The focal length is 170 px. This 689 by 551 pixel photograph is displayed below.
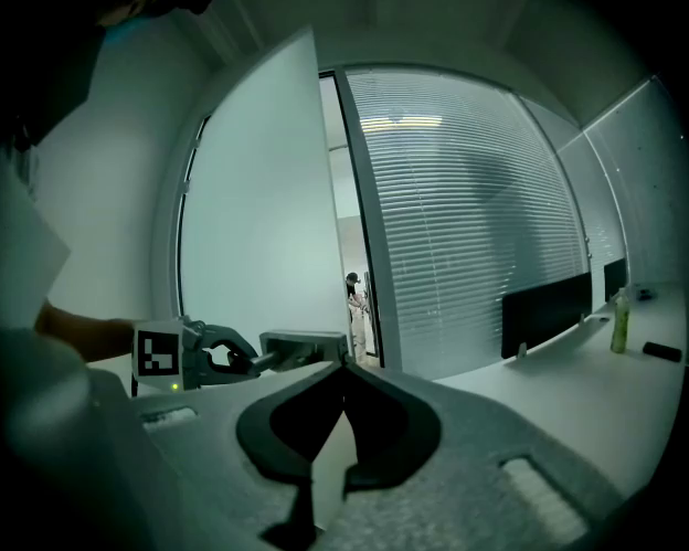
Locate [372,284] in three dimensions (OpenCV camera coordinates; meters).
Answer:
(0.089, 0.028, 0.517)

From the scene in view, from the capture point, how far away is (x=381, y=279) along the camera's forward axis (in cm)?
50.8

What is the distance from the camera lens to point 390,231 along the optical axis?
1.702 feet

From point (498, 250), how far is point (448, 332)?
359 mm

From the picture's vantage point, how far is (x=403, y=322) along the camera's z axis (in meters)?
0.50

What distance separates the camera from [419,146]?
0.52m

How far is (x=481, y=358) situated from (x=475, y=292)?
0.25 meters

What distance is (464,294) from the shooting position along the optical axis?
0.48m

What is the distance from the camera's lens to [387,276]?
507 mm

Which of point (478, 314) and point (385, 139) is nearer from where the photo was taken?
point (478, 314)

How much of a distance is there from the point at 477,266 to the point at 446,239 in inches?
5.88

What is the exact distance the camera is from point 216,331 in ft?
0.66

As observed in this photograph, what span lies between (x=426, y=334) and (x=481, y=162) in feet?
2.38

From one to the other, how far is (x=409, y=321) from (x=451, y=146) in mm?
717

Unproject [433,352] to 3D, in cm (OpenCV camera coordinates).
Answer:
(29.5, 25.6, 48.3)

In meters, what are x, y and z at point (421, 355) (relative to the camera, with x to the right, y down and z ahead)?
(0.252, 0.261, 0.486)

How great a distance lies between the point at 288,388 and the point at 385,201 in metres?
0.57

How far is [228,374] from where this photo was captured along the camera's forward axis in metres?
0.20

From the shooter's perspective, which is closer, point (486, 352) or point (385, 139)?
point (486, 352)

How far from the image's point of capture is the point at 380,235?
51.4cm
